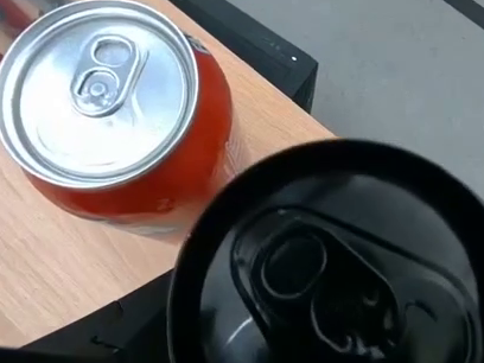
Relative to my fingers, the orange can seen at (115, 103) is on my left.
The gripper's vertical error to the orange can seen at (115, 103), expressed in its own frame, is four centimetres up.
